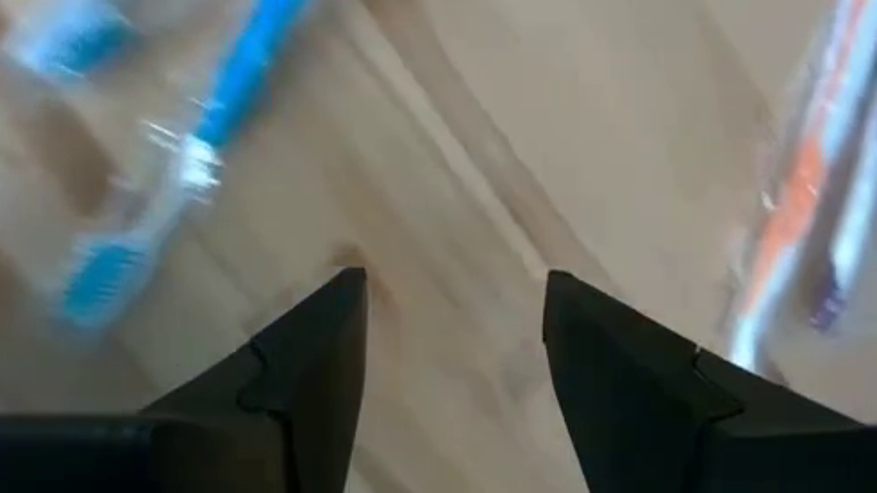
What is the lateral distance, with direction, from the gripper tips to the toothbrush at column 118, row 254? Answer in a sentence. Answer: Laterally, the toothbrush at column 118, row 254 lies away from the gripper tips by 10 centimeters to the left.
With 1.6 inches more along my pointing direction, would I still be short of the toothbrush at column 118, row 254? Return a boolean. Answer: True
